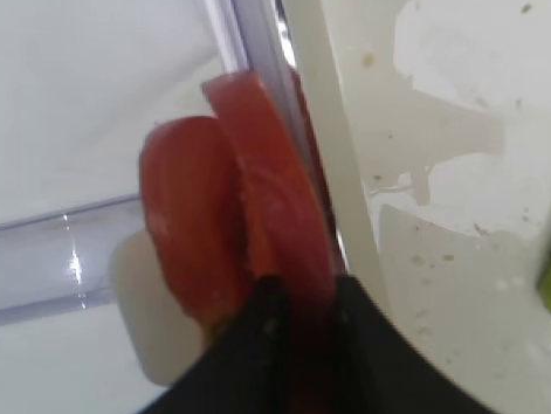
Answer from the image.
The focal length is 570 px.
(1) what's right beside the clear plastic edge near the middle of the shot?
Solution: Some red, slice-like pieces are right next to it.
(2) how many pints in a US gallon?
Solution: 8 pints
(3) Work out how far the spot at pixel (133,68) is from the camera's viewpoint. I need it in cm. Tell me briefly.
Solution: Roughly 17.3 centimetres.
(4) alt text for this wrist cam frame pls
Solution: Blurry close-up from a gripper camera over a pale, messy work area.
(5) How far into the scene is the tomato slice at (280,271), counting from the camera? I need it in cm. Tell me briefly.
Solution: 10.9 centimetres or so.
(6) Give an estimate of the distance between the spot at pixel (172,28) and the spot at pixel (457,405). I need it in cm. Tell me briefly.
Solution: Around 13.3 centimetres, point to point.
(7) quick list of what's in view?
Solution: red slice-like pieces, clear plastic edges, spotted pale surface, dark blurry gripper part, bit of green
